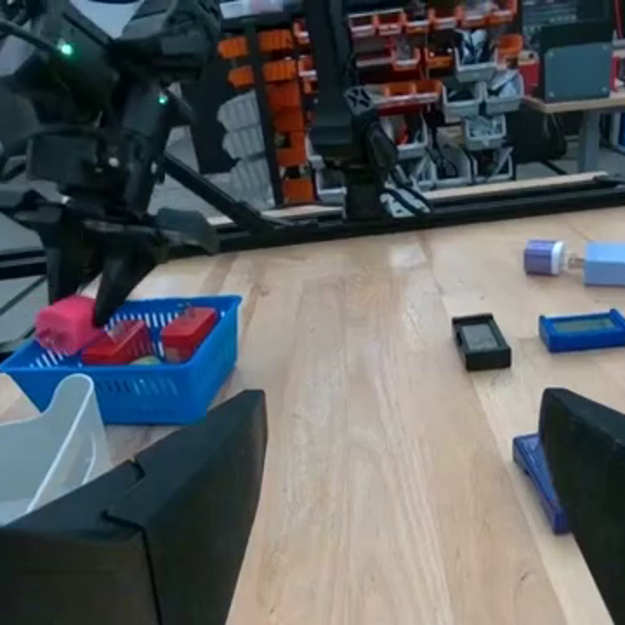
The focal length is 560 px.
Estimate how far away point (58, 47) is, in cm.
38.9
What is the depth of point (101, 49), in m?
0.420
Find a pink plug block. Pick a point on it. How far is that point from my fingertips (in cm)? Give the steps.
Where the fingertips would meet: pixel (403, 408), depth: about 10.9 cm
Pink plug block: pixel (65, 332), depth: about 41.2 cm
Ahead = object depth - fingertip depth = 41.2 - 10.9 = 30.3 cm
Right of the fingertips: about -22.1 cm
Down from the fingertips: about -0.4 cm
Total distance = sqrt(ahead^2 + right^2 + down^2) = sqrt(30.3^2 + (-22.1)^2 + (-0.4)^2) = 37.5 cm
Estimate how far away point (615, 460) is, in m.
0.079
